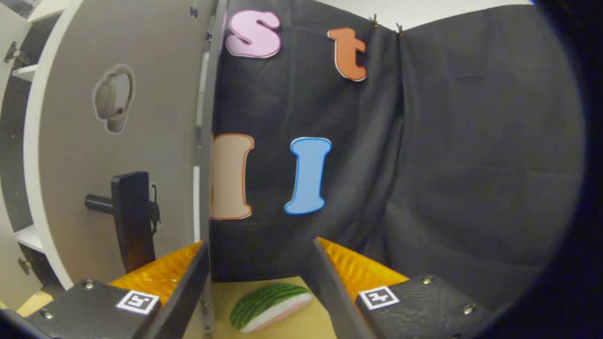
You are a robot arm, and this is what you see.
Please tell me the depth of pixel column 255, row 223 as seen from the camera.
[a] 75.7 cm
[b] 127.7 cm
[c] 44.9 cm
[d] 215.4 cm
[a] 75.7 cm
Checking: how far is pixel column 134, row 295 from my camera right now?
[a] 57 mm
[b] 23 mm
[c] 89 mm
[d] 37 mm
[a] 57 mm
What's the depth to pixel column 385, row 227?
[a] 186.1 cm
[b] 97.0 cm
[b] 97.0 cm
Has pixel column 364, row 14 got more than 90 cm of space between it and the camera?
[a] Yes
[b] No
[a] Yes
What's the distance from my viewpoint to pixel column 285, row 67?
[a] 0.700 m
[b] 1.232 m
[a] 0.700 m
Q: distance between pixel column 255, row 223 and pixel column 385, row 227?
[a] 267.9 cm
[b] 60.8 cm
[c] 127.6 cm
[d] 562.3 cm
[b] 60.8 cm
